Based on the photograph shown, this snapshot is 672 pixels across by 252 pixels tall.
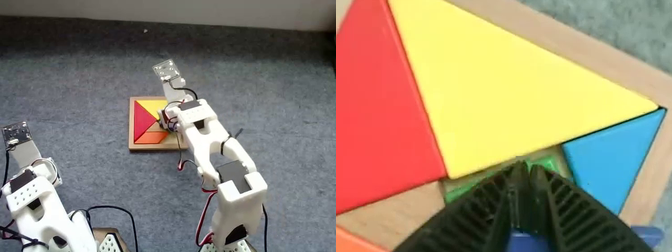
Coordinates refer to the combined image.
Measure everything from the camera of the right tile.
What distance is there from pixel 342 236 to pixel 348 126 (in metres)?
0.032

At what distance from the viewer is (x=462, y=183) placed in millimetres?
128

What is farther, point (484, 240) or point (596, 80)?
point (596, 80)

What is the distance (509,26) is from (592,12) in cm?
2.9

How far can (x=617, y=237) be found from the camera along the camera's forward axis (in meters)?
0.092

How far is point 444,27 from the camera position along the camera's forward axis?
0.126 m

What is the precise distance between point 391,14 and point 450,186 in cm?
5.5

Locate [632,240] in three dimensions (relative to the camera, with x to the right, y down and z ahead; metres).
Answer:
(0.029, 0.026, 0.091)

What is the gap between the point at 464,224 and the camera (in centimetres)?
9.9

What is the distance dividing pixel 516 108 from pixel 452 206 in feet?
0.117

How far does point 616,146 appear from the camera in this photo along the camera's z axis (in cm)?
12.2

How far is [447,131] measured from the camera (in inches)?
4.94

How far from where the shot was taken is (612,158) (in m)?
0.123

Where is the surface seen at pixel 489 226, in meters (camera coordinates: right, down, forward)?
(-0.003, 0.024, 0.101)

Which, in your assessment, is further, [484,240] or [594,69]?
[594,69]

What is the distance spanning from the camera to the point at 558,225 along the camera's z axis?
3.89 inches
